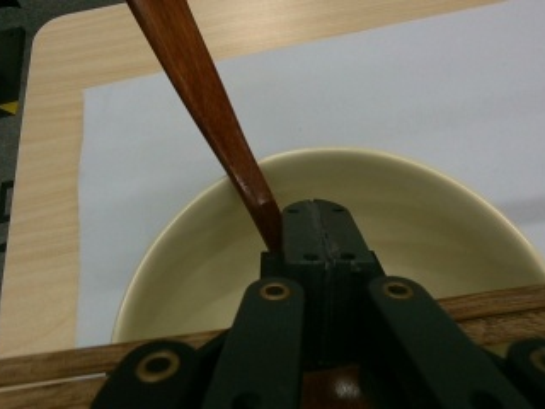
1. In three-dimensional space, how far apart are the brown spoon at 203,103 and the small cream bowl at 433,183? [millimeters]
72 millimeters
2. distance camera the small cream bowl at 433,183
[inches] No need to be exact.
4 inches
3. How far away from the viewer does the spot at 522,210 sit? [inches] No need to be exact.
7 inches
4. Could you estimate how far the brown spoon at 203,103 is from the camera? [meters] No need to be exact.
0.10 meters
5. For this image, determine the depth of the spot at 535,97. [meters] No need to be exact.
0.20 meters
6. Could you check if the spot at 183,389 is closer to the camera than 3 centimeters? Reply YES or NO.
NO
